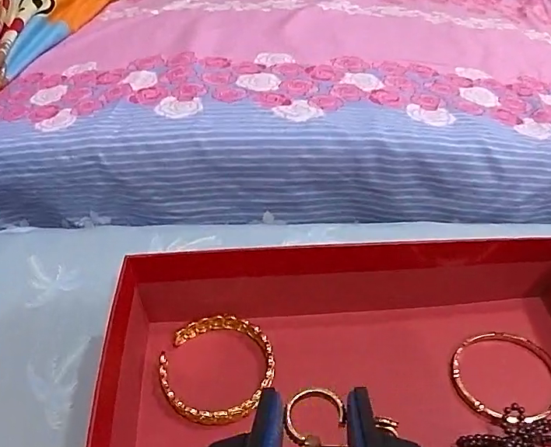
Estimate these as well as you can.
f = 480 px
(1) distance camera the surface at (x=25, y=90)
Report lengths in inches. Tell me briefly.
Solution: The camera sees the surface at (x=25, y=90) at a depth of 16.2 inches.
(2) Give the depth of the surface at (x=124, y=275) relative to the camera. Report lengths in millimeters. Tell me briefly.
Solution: The surface at (x=124, y=275) sits 209 millimeters from the camera.
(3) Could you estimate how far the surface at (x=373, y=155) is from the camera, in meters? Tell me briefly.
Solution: The distance from the camera to the surface at (x=373, y=155) is 0.331 meters.
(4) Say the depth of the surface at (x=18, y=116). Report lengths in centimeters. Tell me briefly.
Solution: The surface at (x=18, y=116) has a depth from the camera of 37.2 centimeters.
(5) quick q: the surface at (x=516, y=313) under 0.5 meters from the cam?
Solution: yep
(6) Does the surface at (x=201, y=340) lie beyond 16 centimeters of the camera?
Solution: yep
